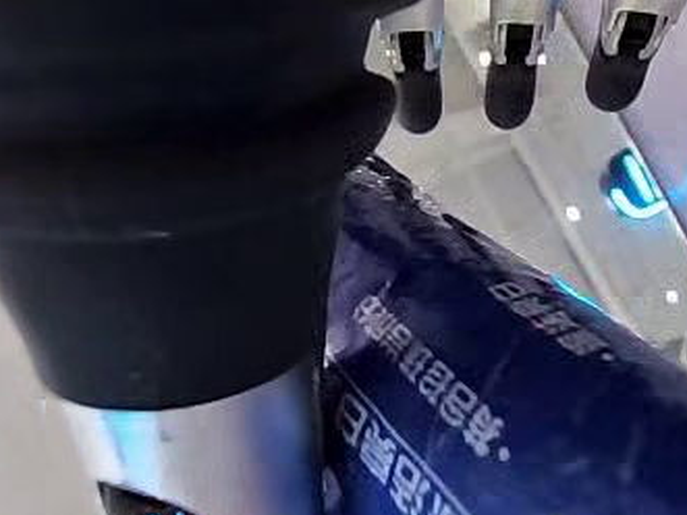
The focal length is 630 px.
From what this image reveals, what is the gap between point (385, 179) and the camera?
0.435 ft

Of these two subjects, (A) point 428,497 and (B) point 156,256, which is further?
(A) point 428,497

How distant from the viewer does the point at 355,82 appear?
6.1 centimetres

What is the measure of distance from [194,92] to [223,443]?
0.040 m

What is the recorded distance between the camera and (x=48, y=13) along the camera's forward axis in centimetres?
4.6

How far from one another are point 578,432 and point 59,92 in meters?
0.062

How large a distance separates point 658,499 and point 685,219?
361 millimetres

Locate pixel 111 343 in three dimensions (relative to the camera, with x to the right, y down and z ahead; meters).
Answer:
(-0.022, 0.008, 0.064)

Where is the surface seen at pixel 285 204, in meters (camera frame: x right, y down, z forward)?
(-0.005, -0.005, 0.058)

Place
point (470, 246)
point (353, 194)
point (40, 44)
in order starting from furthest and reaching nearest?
point (353, 194), point (470, 246), point (40, 44)

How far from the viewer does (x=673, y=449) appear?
65mm

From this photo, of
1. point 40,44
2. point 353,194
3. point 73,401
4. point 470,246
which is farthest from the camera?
point 353,194

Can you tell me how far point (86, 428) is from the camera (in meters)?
0.074

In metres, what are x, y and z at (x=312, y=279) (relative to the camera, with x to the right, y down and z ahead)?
(-0.003, 0.002, 0.068)

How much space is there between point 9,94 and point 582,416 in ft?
0.214

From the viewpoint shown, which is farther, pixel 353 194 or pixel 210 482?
pixel 353 194

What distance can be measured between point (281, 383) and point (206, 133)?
3.1 cm

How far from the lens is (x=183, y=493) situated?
0.076 m

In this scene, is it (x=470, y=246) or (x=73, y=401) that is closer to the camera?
(x=73, y=401)

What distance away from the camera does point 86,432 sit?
7.4 cm

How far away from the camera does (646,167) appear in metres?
0.375

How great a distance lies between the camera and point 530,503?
0.230 feet
